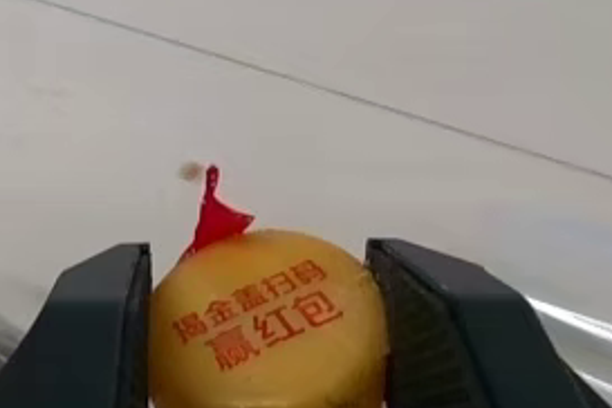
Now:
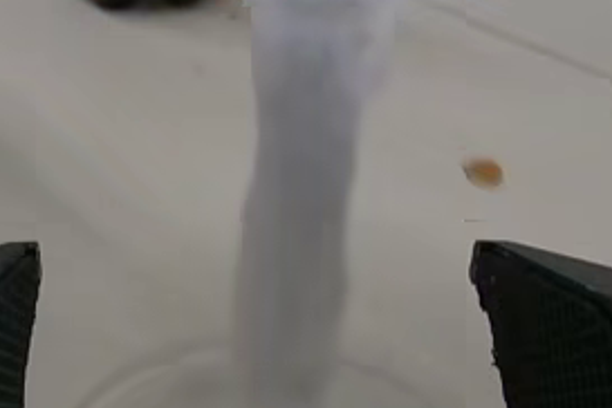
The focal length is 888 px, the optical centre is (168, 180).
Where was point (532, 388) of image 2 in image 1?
on the gripper
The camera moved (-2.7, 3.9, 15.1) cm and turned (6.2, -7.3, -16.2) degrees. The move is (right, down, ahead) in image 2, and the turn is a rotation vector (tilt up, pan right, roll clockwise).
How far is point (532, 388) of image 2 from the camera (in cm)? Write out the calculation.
Same point in image 1: it moves with the camera, so can't triangulate
Depth ≈ 8.8 cm
